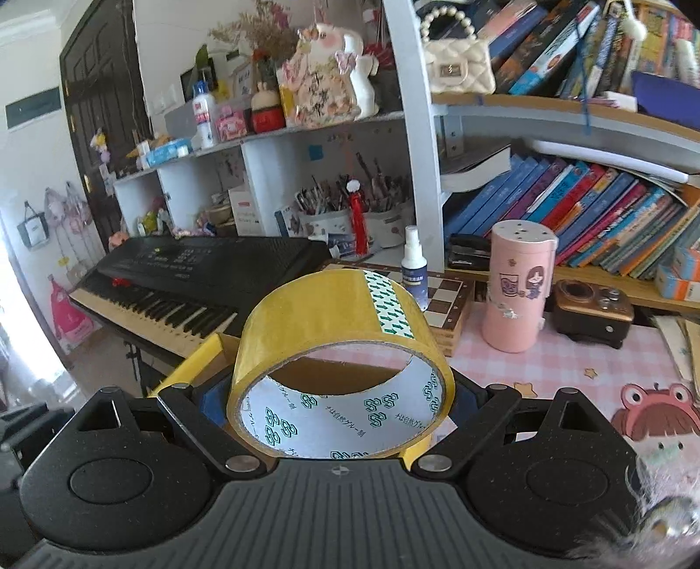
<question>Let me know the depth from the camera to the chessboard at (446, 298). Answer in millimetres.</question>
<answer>~445 mm.</answer>
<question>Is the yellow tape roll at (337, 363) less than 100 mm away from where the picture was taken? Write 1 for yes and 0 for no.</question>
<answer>0</answer>
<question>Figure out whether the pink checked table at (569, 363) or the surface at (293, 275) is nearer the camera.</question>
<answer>The pink checked table at (569, 363).</answer>
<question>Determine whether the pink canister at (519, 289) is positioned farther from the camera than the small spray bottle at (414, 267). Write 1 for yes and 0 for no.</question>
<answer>0</answer>
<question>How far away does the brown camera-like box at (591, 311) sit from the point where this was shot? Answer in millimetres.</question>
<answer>~343 mm.</answer>
